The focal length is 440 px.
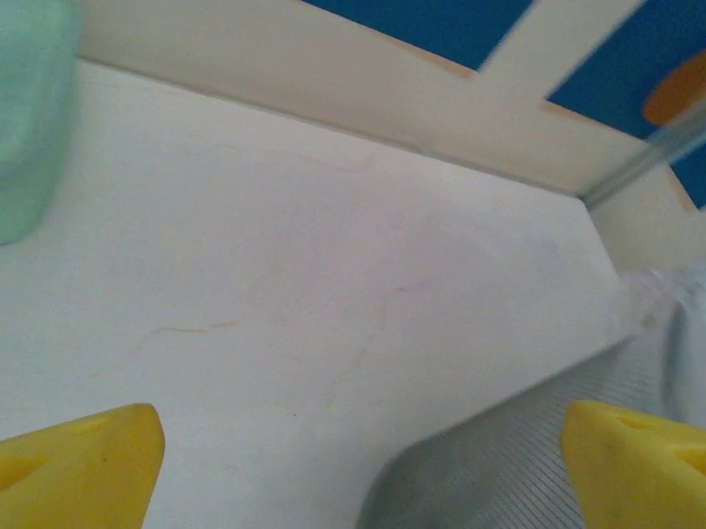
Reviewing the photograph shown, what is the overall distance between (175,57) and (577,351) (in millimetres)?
618

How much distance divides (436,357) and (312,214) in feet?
0.68

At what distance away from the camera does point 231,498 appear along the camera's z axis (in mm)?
313

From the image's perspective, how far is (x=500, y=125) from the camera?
65.1 centimetres

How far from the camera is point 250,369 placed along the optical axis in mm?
367

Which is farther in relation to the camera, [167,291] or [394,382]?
[394,382]

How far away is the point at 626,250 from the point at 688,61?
0.31 meters

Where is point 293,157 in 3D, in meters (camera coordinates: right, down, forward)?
(-0.071, -0.128, 0.518)

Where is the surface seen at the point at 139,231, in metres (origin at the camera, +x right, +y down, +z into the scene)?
(-0.190, -0.028, 0.383)

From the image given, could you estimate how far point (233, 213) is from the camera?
43.8cm

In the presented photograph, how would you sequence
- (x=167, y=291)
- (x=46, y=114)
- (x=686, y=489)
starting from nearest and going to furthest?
(x=686, y=489), (x=46, y=114), (x=167, y=291)

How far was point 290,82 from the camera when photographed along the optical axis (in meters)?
0.54

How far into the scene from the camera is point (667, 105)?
0.67 metres

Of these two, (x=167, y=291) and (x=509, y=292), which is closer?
(x=167, y=291)

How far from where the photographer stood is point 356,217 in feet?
1.69

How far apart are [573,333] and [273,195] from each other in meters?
0.44

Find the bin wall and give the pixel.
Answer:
[530, 463]

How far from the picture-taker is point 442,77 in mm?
563
